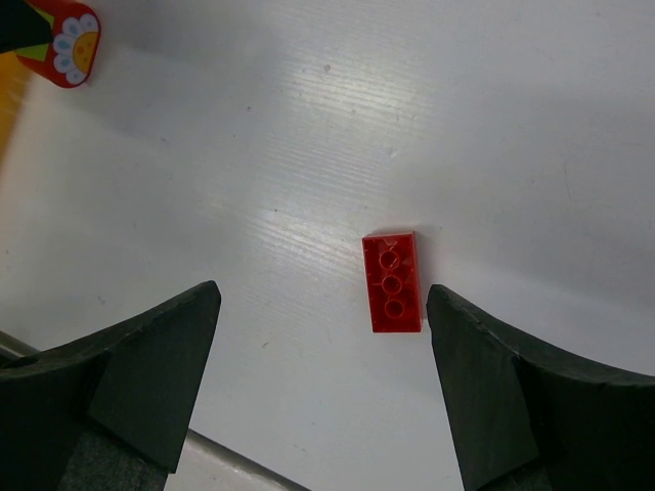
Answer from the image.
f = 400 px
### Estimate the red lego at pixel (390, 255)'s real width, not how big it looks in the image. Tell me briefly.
Approximately 32 mm.

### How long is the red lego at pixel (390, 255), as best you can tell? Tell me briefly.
close to 64 mm

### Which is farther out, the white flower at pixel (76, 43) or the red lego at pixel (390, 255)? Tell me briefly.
The white flower, it's more distant.

